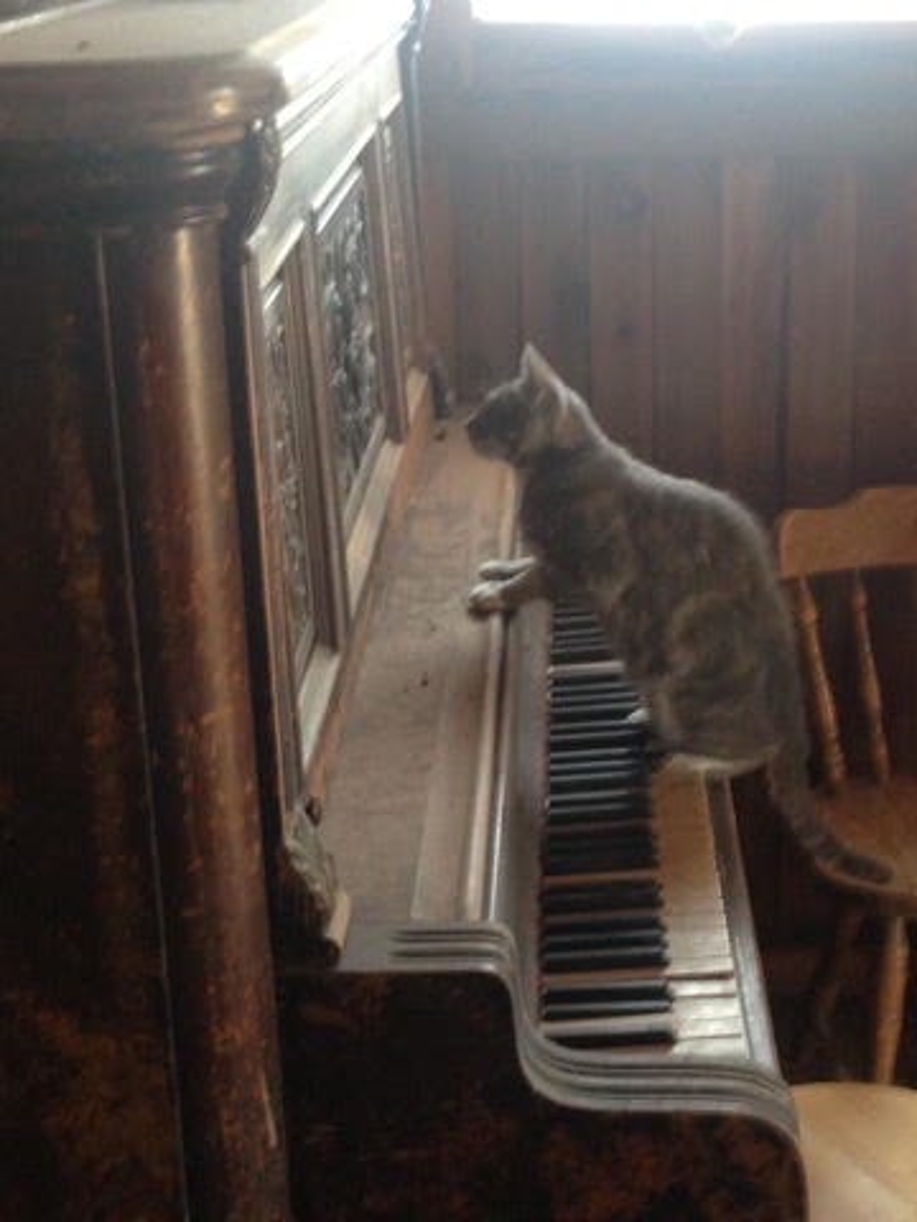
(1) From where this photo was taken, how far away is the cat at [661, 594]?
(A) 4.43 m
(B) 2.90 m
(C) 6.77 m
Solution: B
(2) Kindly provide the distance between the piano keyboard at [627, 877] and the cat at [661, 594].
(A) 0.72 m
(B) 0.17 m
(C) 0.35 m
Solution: C
